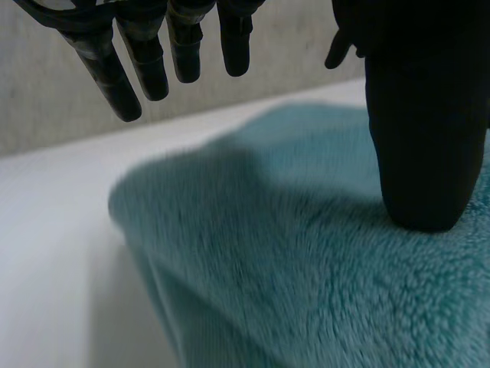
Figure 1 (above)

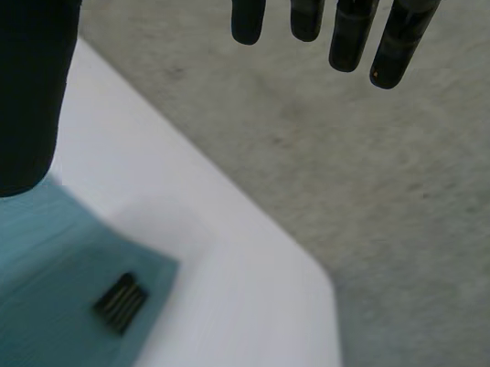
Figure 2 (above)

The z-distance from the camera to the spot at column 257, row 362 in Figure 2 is 35.2 cm.
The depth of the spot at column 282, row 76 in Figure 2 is 56.4 cm.
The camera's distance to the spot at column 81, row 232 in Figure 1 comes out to 36.2 cm.
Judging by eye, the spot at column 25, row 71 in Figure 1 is 49.8 cm from the camera.
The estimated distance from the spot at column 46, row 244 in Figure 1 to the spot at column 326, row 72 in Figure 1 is 72.2 cm.
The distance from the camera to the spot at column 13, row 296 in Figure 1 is 29.0 cm.
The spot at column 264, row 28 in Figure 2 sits 54.6 cm from the camera.
